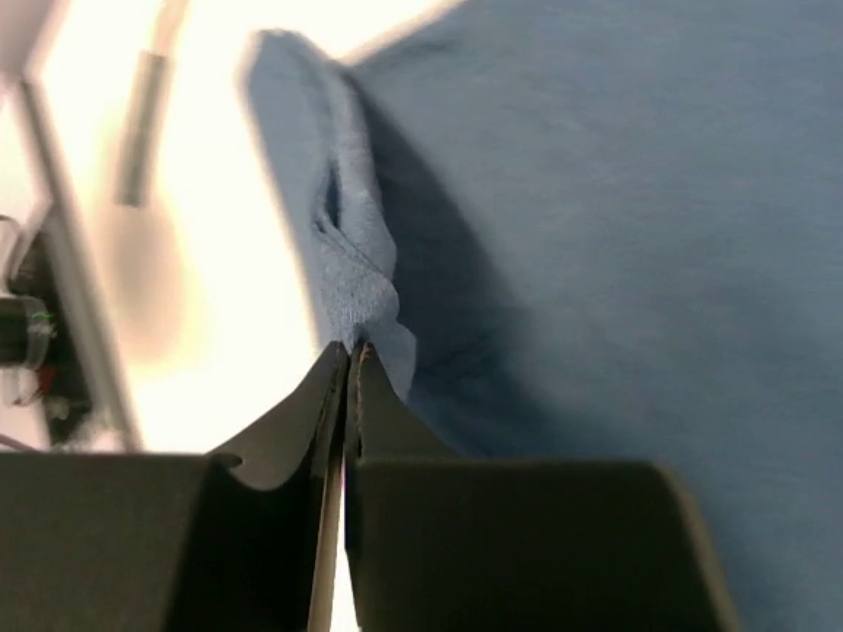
Relative to the camera, the cloth at x=607, y=139 sits at a depth of 22.2 cm.
To be in line with the cloth at x=607, y=139, the fingertips should slide 9.6 cm to the right.
